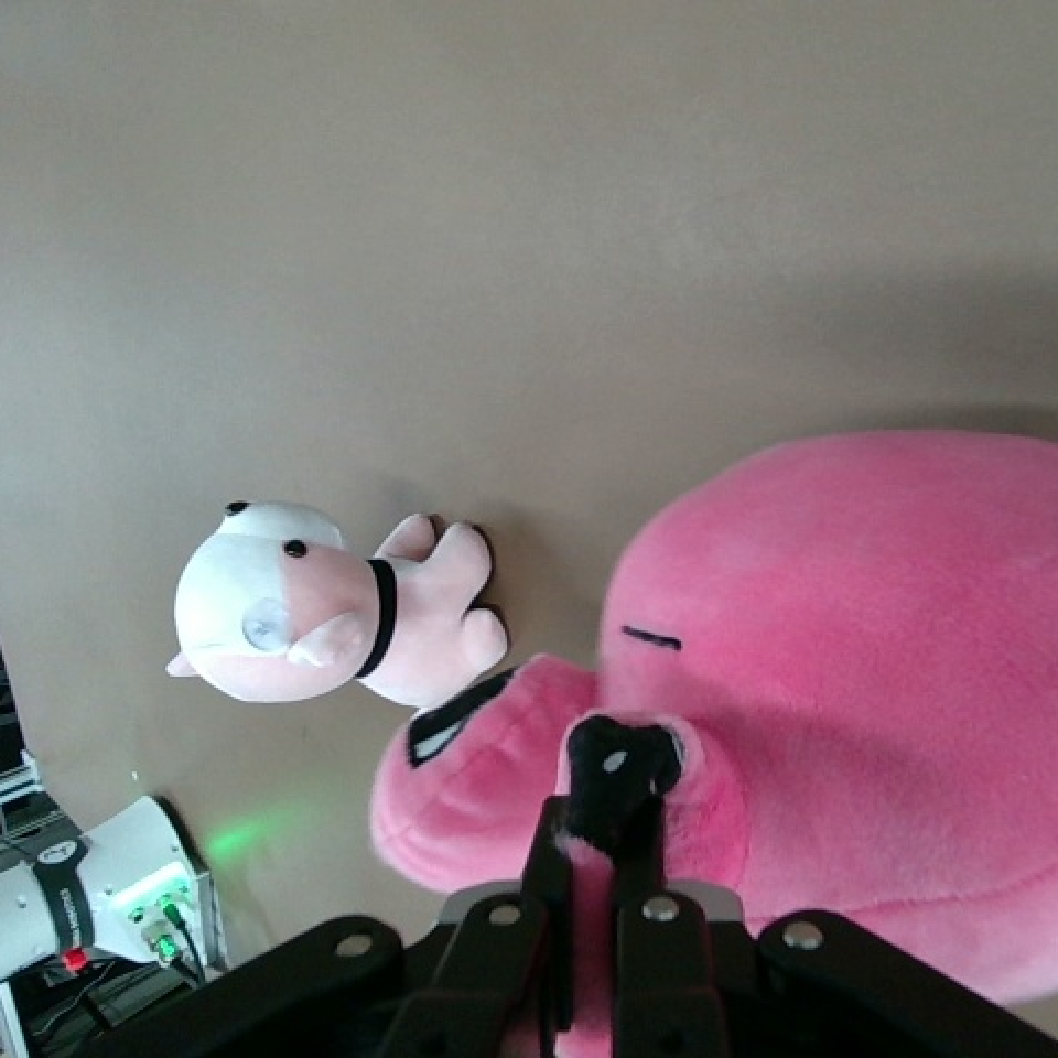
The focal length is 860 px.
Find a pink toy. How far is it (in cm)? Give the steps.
Location: (285, 618)
Endpoints: (176, 597), (493, 613)
Apparent size = √((493 - 176)² + (613 - 597)²) = 317 px
Actual size ≈ 17.7 cm
Depth = focal length × actual size / apparent size = 860 × 17.7 / 317 = 48.0 cm
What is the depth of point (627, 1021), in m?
0.088
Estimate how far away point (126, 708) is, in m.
1.122
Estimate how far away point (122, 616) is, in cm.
103.8
